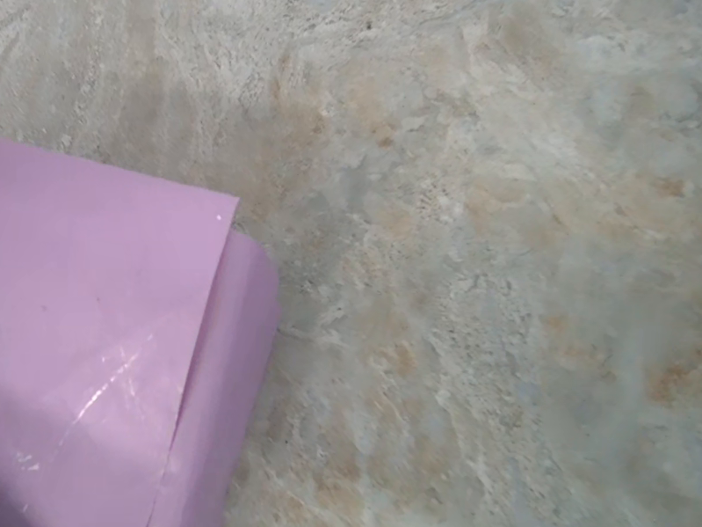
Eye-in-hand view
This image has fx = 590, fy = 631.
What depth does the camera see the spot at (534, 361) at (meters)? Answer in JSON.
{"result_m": 0.225}
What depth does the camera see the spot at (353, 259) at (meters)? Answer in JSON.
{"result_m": 0.232}
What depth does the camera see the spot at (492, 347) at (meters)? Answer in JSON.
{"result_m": 0.225}
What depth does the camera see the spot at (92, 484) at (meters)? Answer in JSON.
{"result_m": 0.128}
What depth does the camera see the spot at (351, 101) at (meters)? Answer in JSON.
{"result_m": 0.253}
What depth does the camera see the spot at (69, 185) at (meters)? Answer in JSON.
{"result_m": 0.140}
